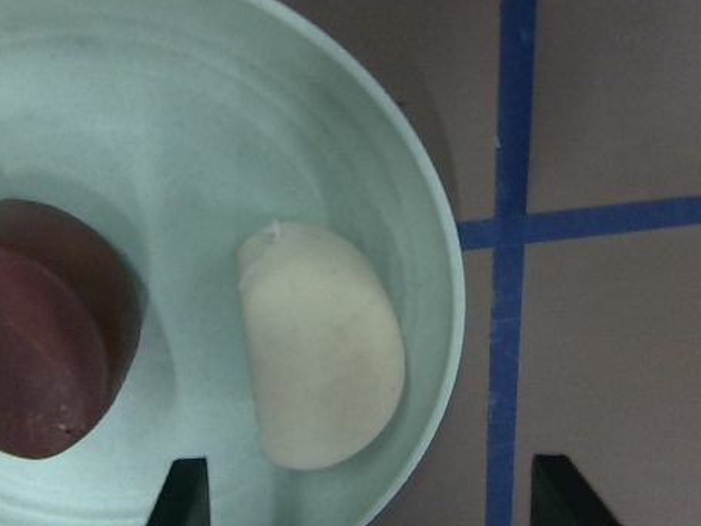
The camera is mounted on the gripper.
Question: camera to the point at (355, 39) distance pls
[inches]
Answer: 7.3

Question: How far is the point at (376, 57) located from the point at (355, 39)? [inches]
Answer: 0.3

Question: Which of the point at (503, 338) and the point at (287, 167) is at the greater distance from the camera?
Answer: point at (503, 338)

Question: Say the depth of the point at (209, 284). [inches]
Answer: 8.1

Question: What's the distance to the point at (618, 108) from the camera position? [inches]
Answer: 8.1

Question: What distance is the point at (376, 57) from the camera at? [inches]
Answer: 7.4

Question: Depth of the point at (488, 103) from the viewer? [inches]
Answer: 7.8

